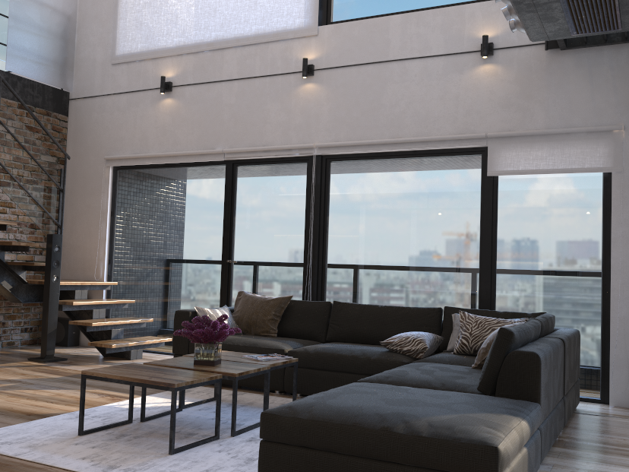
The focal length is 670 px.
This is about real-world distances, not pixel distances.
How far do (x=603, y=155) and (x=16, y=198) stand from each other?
5.07m

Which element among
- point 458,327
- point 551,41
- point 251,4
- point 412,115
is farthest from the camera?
point 251,4

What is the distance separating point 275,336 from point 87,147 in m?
3.62

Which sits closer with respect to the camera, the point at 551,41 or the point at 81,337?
the point at 551,41

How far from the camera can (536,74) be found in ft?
18.2

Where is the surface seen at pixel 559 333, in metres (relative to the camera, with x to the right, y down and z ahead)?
(1.65, 0.65, 4.55)

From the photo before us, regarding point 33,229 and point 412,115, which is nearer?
point 412,115

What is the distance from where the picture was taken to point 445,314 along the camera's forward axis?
530 cm

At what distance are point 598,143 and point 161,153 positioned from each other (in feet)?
14.1

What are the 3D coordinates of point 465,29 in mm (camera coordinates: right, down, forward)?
(1307, -1791, 5848)

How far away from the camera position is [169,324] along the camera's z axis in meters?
7.16

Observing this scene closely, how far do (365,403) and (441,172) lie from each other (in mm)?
3441

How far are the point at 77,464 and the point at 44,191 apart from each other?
3943mm

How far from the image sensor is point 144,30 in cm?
747

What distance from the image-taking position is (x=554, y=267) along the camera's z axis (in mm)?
5479

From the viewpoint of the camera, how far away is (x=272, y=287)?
664cm

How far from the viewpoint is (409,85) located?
19.8ft

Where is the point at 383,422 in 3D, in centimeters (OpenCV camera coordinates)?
(27, 73, 266)

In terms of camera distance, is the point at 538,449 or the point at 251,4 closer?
the point at 538,449

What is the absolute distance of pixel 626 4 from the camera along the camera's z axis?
3.70 meters

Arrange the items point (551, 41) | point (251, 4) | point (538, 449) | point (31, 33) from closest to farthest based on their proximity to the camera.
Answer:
point (538, 449), point (551, 41), point (251, 4), point (31, 33)

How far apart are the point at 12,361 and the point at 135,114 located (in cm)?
292

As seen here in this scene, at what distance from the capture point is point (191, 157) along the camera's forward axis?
23.2 feet
